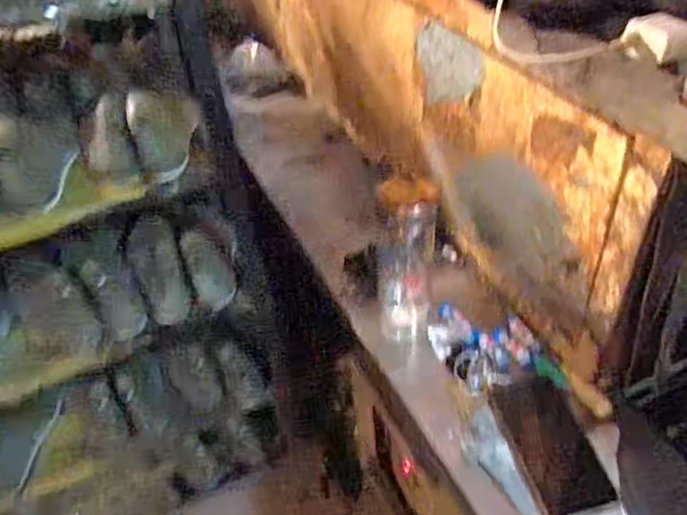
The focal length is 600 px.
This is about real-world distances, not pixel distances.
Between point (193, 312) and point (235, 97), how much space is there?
19.79 inches

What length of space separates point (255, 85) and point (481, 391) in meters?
0.83

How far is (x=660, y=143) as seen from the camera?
1.491 ft

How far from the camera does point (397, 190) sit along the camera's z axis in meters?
0.92

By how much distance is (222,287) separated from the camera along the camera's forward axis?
3.177 ft

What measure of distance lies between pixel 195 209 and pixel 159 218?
62 millimetres

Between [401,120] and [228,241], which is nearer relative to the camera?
[401,120]

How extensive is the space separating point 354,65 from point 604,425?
67.5 cm

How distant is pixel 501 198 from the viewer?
2.333 ft

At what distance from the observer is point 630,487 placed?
1.860 ft

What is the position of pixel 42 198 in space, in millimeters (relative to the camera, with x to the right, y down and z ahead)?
(-354, -70, 763)

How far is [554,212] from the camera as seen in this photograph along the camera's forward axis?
2.012ft

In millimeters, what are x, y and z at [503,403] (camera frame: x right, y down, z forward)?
(178, 160, 638)

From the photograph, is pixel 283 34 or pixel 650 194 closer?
pixel 650 194

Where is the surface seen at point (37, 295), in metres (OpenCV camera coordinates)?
(-0.445, 0.057, 0.942)

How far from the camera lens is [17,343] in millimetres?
945

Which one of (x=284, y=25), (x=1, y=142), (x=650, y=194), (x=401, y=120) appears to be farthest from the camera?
(x=284, y=25)

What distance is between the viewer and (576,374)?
25.94 inches

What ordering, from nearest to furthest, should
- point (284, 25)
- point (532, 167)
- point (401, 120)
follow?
point (532, 167), point (401, 120), point (284, 25)

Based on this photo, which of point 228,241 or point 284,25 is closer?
point 228,241

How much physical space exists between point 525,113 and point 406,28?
25.2 centimetres

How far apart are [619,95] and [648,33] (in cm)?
6.9

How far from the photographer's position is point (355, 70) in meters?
0.99
